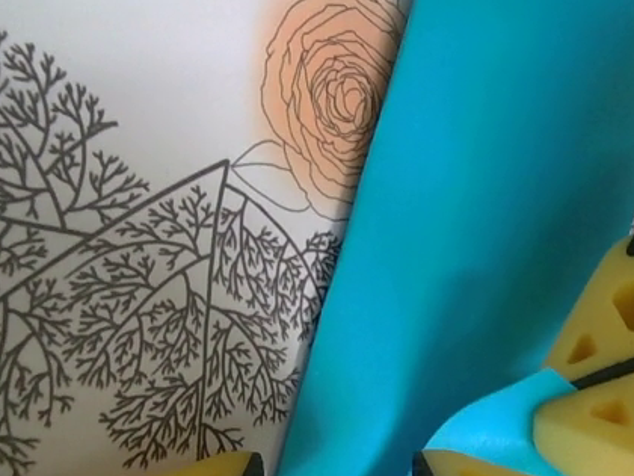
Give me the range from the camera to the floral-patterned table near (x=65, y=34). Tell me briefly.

Looks like 3.0 inches.

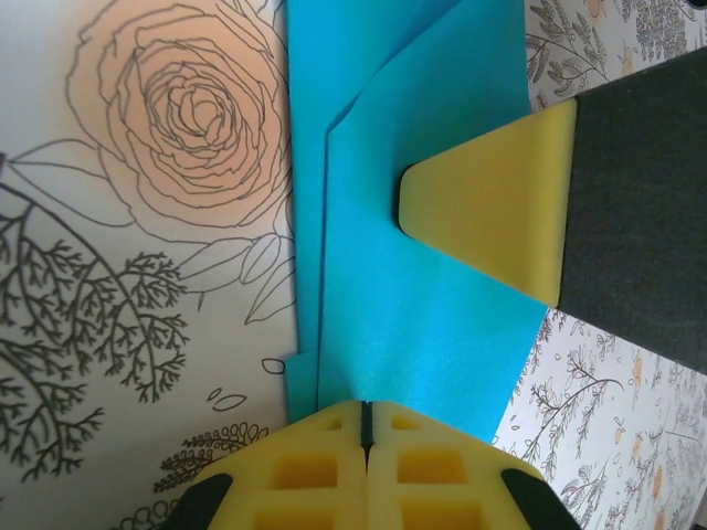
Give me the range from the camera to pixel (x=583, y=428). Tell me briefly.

Looks like 7.6 inches.

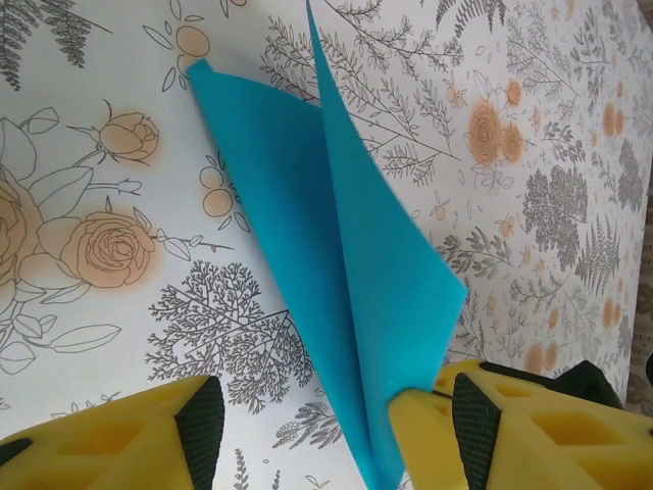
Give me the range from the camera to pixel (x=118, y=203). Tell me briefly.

Looks like 5.4 inches.

